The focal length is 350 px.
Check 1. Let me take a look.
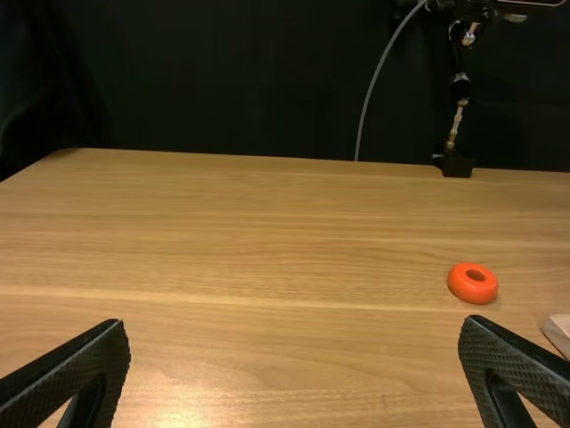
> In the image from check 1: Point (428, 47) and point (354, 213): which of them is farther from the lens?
point (428, 47)
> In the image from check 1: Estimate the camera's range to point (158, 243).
~377 mm
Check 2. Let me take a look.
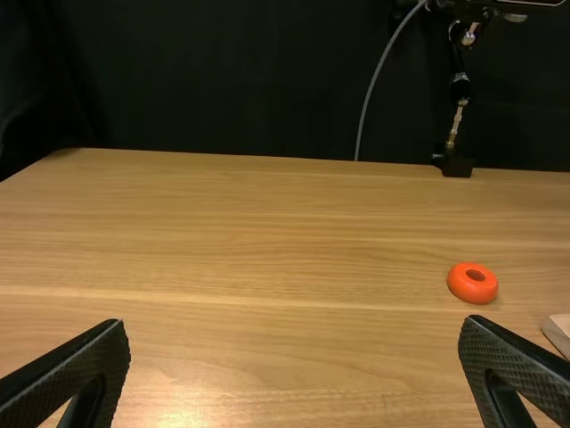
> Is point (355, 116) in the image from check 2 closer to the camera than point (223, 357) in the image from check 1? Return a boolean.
false
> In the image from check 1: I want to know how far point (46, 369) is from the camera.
~63 mm
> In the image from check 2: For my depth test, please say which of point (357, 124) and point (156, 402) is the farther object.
point (357, 124)
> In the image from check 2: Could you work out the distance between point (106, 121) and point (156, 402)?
~625 mm
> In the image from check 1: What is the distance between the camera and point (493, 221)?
~454 mm
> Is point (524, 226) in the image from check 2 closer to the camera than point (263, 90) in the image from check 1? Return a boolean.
true
